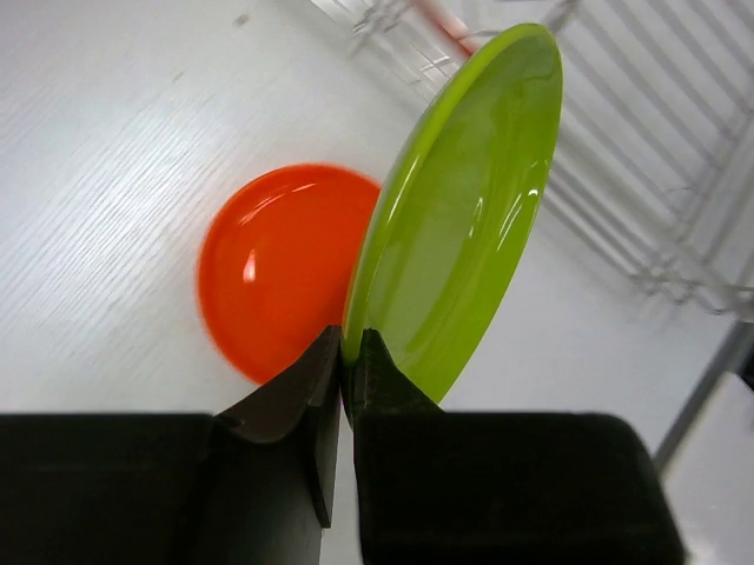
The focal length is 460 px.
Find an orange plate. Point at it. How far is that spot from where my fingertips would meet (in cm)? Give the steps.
Where the fingertips would meet: at (351, 339), depth ≈ 14.9 cm
Orange plate: at (278, 256), depth ≈ 30.0 cm
Forward = object depth - fingertip depth = 30.0 - 14.9 = 15.1 cm
Right of the fingertips ≈ -5.3 cm
Down from the fingertips ≈ -3.7 cm
Straight-line distance = √(forward² + right² + down²) = √(15.1² + (-5.3)² + (-3.7)²) = 16.4 cm
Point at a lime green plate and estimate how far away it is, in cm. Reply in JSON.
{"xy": [449, 230], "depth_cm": 19.7}
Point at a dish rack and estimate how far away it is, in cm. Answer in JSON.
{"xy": [653, 167], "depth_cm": 39.7}
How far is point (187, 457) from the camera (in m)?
0.036
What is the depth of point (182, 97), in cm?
28.4
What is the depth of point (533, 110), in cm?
18.1
